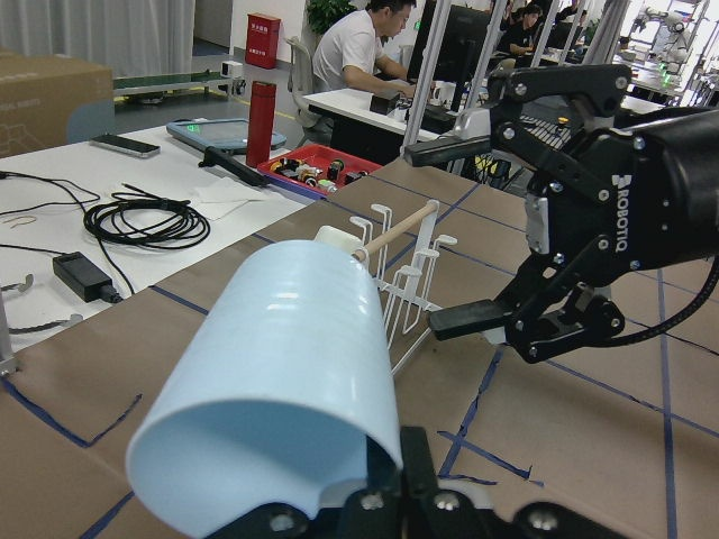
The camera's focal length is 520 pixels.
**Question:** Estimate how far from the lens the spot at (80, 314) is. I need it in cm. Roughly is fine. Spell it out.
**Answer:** seventy-six centimetres

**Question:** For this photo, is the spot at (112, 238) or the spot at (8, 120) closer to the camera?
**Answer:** the spot at (112, 238)

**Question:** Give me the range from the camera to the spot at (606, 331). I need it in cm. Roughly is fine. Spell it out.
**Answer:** twenty-eight centimetres

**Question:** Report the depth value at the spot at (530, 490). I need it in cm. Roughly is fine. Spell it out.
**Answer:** fifty-seven centimetres

